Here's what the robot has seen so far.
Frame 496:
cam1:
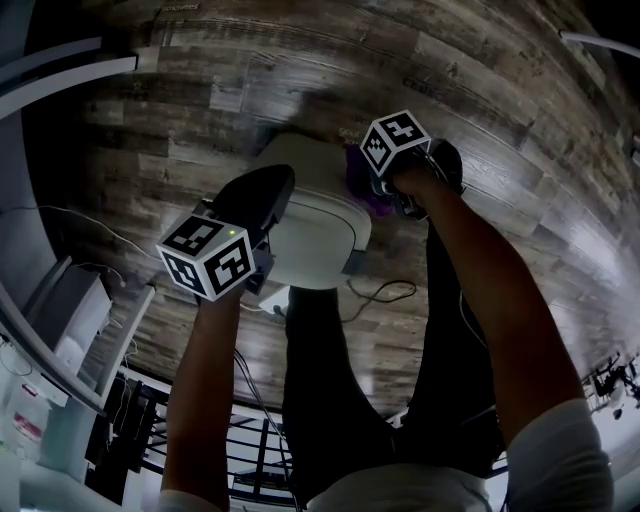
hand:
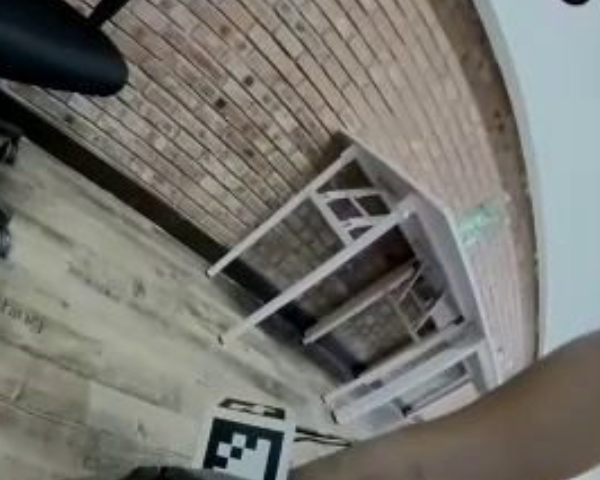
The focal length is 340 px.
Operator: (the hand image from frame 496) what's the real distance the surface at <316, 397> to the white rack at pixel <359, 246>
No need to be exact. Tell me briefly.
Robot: Approximately 0.81 metres.
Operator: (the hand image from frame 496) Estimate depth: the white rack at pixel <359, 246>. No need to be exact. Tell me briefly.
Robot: The white rack at pixel <359, 246> sits about 0.98 metres away.
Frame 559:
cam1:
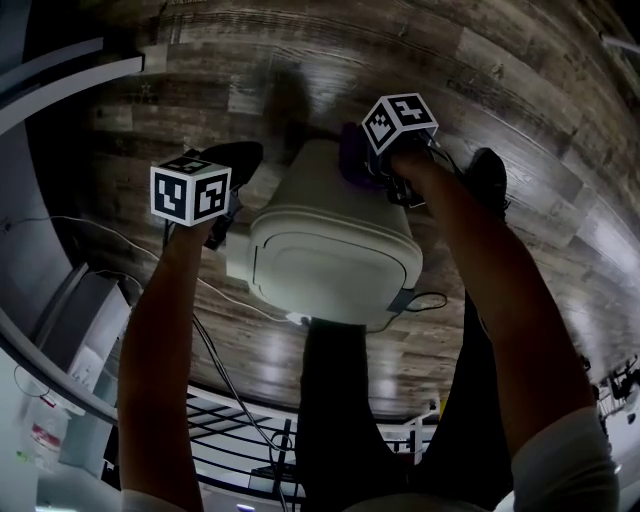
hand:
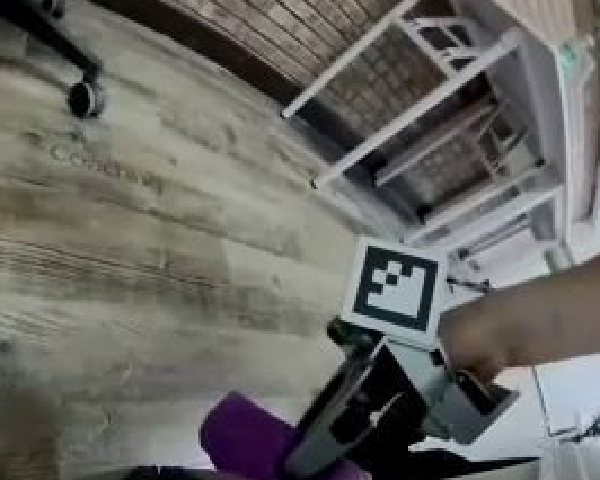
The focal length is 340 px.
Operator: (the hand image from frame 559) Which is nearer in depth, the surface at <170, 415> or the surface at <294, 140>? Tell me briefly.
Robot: The surface at <170, 415> is in front.
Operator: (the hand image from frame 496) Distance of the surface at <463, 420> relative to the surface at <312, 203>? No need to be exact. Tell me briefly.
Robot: Straight line: 1.24 metres.
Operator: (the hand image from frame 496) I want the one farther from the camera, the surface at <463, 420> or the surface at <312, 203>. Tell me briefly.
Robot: the surface at <312, 203>
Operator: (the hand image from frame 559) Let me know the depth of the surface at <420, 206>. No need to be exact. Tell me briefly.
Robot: It's 2.30 metres away.
